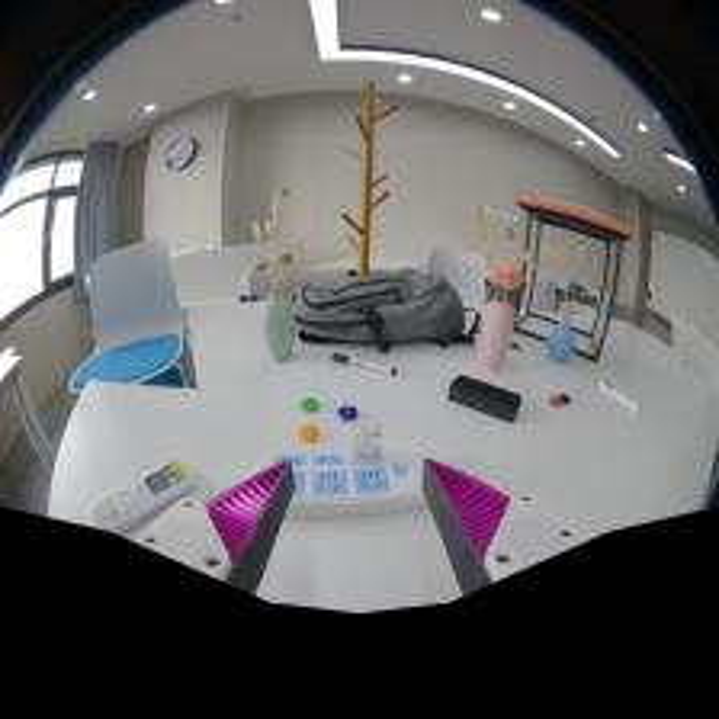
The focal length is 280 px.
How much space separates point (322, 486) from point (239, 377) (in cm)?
35.3

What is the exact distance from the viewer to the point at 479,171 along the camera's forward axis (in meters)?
2.239

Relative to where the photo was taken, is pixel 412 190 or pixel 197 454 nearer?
pixel 197 454

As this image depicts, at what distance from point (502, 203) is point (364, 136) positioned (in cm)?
222.4

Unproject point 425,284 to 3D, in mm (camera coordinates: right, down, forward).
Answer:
(171, -195, 707)

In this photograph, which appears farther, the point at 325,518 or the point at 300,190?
the point at 300,190

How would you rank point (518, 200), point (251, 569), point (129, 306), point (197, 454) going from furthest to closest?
point (129, 306)
point (518, 200)
point (197, 454)
point (251, 569)

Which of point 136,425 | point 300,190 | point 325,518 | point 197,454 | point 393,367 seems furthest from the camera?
point 300,190

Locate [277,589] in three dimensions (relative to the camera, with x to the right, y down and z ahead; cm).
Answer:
(-7.5, 21.1, 18.0)

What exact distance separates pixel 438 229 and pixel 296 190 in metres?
1.447

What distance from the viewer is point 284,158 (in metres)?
2.129

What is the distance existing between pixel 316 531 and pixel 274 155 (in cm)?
294.6

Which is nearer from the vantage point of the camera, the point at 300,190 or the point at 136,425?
the point at 136,425

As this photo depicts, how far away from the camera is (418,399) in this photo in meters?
0.490

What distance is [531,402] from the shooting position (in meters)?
0.477

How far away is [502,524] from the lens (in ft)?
0.262

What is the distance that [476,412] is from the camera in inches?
17.86

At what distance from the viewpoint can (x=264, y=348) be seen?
67.6 centimetres

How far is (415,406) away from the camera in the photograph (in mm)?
474

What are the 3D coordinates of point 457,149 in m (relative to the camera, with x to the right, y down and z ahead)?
(0.997, -2.142, 2.135)

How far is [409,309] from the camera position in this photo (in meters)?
0.659

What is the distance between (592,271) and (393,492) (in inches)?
166.83

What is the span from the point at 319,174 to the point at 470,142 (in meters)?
1.624
